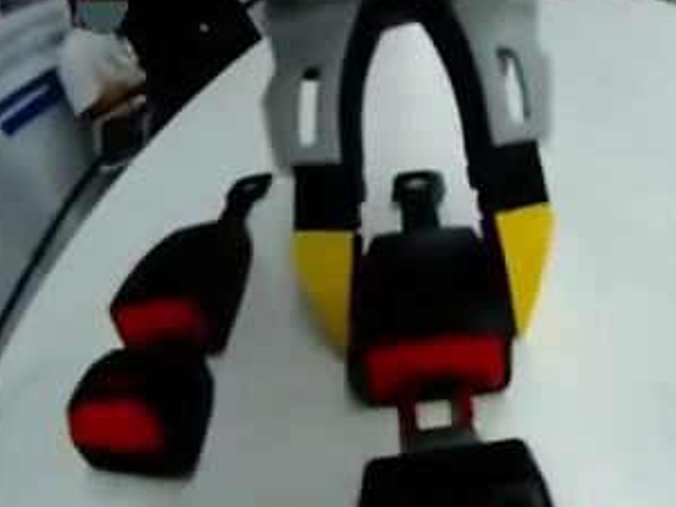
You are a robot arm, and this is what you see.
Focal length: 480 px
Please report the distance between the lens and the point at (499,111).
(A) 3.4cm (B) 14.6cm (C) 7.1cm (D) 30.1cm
(B) 14.6cm

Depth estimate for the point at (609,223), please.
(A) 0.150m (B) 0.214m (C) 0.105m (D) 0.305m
(B) 0.214m

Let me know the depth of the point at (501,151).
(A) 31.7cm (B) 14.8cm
(B) 14.8cm

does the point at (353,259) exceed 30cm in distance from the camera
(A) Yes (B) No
(B) No

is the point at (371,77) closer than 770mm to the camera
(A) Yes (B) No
(A) Yes

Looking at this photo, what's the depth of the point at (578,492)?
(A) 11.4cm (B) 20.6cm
(A) 11.4cm

